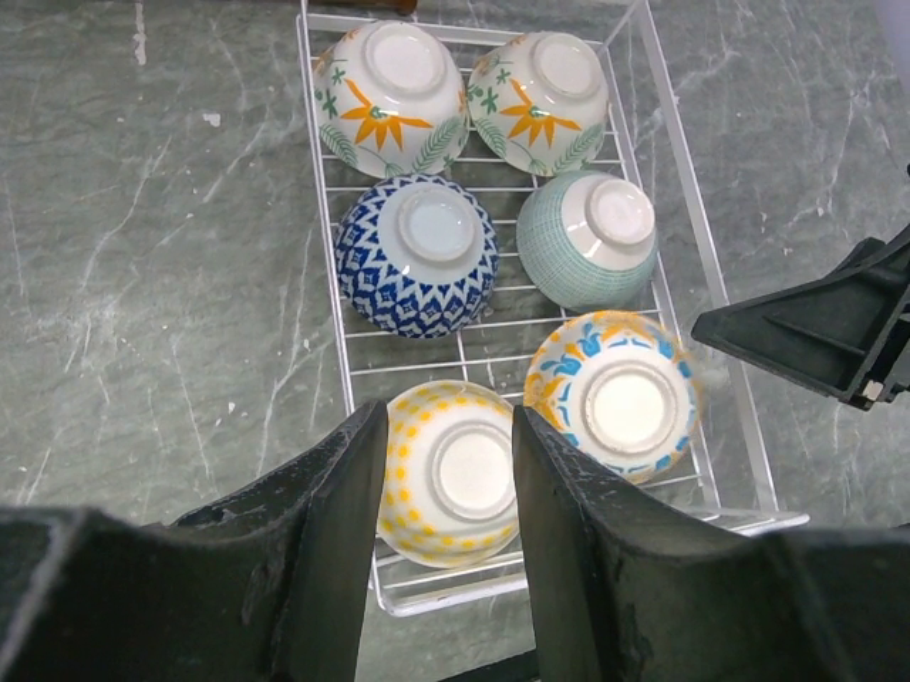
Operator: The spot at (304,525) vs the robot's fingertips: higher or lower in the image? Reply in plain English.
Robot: In the image, the spot at (304,525) appears lower than the robot's fingertips.
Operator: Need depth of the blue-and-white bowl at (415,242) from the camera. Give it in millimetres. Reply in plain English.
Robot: The blue-and-white bowl at (415,242) lies at roughly 336 millimetres from the camera.
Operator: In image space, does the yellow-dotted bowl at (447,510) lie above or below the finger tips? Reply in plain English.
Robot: The yellow-dotted bowl at (447,510) appears below the finger tips in the picture.
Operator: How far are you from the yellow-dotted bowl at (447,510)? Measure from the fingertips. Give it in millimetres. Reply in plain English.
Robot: Distance from the claw tips to the yellow-dotted bowl at (447,510) is estimated at 179 millimetres.
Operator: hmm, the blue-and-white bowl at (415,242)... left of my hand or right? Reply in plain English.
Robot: To reach the blue-and-white bowl at (415,242), the hand has to go left.
